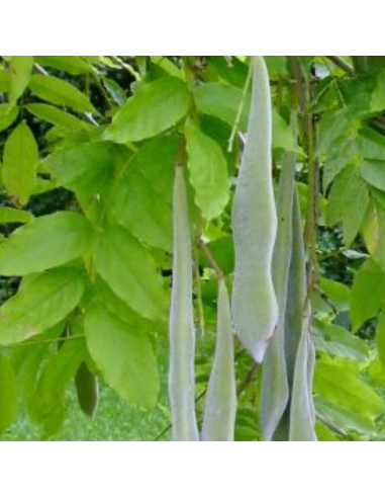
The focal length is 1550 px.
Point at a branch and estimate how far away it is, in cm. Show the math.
Pixel: (85, 114)
Endpoints: (33, 64), (98, 126)
Size in pixels = √((98 − 33)² + (126 − 64)²) = 90 px
Real size ≈ 5.6 cm
Depth = focal length × real size / size in pixels = 1550 × 5.6 / 90 = 96.4 cm
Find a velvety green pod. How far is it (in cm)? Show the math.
Pixel: (257, 226)
Endpoints: (254, 356), (260, 56)
Size in pixels = √((260 − 254)² + (356 − 56)²) = 300 px
Real size ≈ 12.4 cm
Depth = focal length × real size / size in pixels = 1550 × 12.4 / 300 = 64.1 cm
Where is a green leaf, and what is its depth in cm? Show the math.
Pixel: (122, 357)
Endpoints: (90, 309), (154, 406)
Size in pixels = √((154 − 90)² + (406 − 309)²) = 116 px
Real size ≈ 5.7 cm
Depth = focal length × real size / size in pixels = 1550 × 5.7 / 116 = 76.2 cm
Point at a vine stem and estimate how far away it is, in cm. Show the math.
Pixel: (311, 165)
Endpoints: (297, 56), (315, 284)
Size in pixels = √((315 − 297)² + (284 − 56)²) = 229 px
Real size ≈ 11.9 cm
Depth = focal length × real size / size in pixels = 1550 × 11.9 / 229 = 80.5 cm
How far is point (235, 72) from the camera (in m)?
0.776
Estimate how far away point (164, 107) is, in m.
0.742
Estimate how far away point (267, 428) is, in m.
0.704
